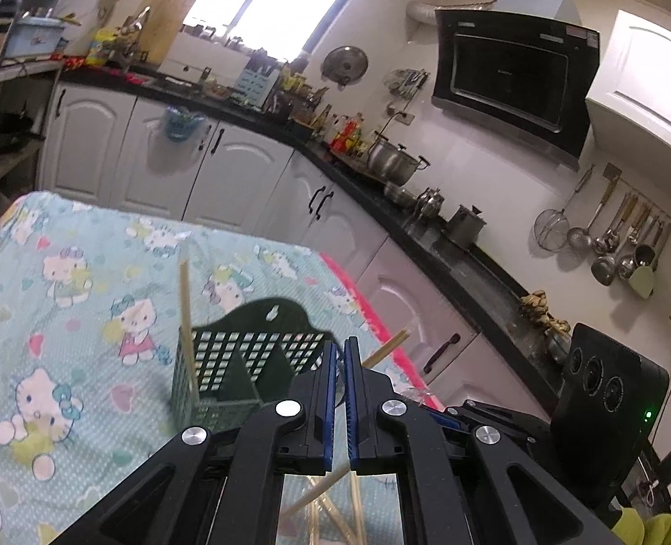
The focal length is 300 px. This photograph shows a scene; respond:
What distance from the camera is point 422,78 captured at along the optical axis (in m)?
1.54

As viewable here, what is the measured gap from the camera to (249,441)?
6.4 centimetres

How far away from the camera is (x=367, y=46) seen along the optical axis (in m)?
1.63

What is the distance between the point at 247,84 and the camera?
1.50 meters

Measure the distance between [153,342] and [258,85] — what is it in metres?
1.76

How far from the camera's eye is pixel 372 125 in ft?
5.95

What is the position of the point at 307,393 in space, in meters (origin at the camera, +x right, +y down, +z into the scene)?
(-0.009, 0.037, 0.087)

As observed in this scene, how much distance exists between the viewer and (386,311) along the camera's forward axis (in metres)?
0.82

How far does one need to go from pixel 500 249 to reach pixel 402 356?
0.80 meters

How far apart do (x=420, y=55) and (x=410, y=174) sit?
3.706 ft

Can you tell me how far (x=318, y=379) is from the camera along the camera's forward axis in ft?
0.31

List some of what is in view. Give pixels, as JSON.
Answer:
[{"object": "light blue cartoon cat cloth", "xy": [69, 311]}, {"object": "dark green slotted utensil basket", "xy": [244, 359]}]

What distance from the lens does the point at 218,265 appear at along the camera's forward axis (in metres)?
0.53

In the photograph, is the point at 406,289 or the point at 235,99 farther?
the point at 235,99

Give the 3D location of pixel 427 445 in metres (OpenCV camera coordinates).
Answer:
(0.022, 0.042, 0.061)

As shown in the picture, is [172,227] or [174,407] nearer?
[174,407]

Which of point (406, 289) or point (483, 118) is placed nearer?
point (406, 289)

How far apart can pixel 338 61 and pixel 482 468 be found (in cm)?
211.6
